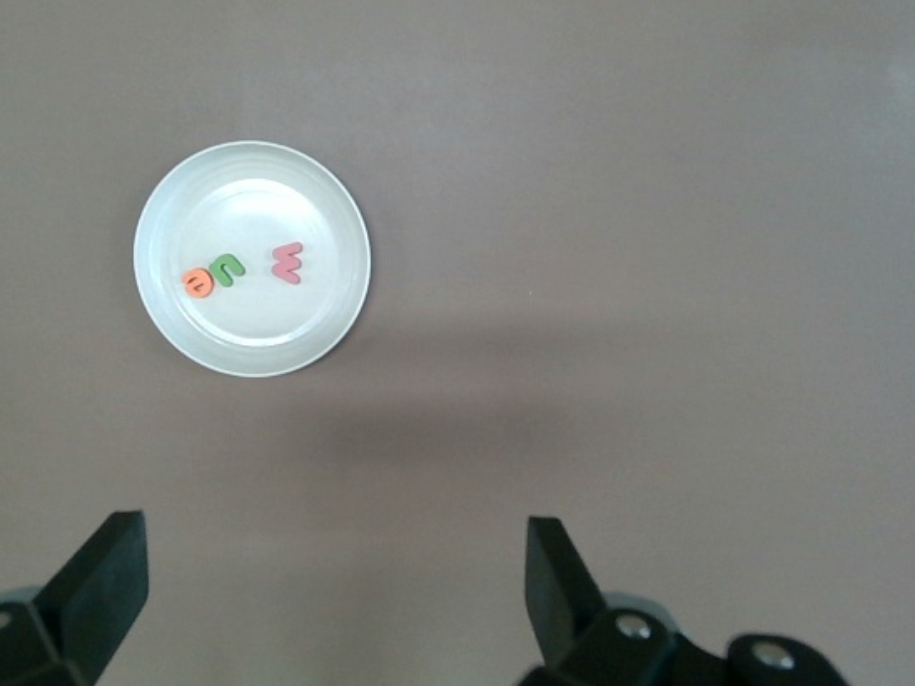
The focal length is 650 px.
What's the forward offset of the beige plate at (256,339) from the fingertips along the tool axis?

roughly 40.7 cm

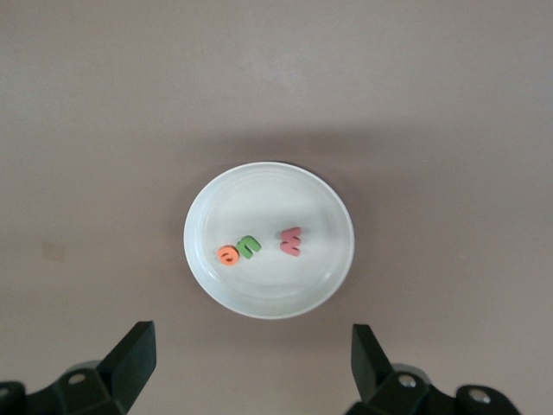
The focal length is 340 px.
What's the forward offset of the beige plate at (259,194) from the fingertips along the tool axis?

roughly 24.1 cm

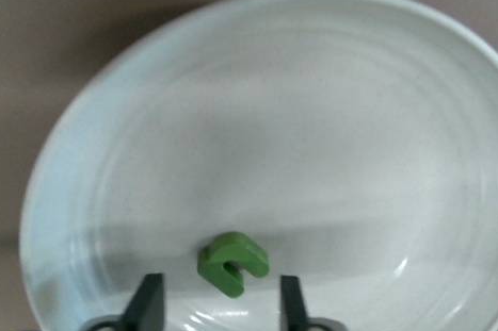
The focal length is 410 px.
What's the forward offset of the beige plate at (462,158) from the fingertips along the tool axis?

roughly 0.9 cm

